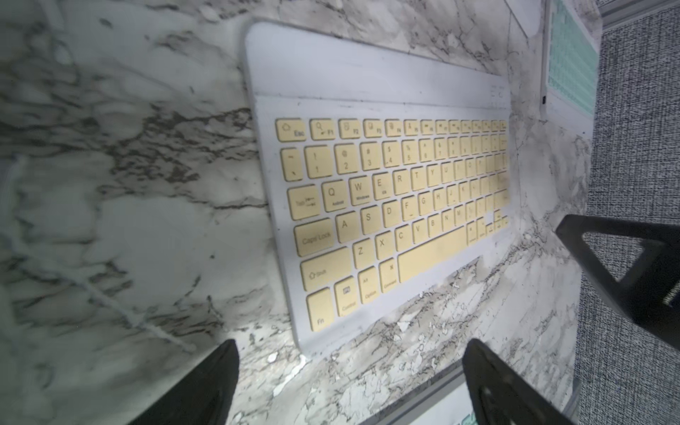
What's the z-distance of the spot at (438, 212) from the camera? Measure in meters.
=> The spot at (438, 212) sits about 0.181 meters away.
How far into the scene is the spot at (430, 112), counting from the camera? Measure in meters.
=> I'd estimate 0.170 meters.
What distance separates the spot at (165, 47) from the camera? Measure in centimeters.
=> 8.4 centimeters or so.
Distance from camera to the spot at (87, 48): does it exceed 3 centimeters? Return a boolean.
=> True
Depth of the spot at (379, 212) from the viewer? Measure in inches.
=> Its depth is about 5.6 inches.
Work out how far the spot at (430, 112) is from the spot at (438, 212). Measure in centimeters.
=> About 6.9 centimeters apart.
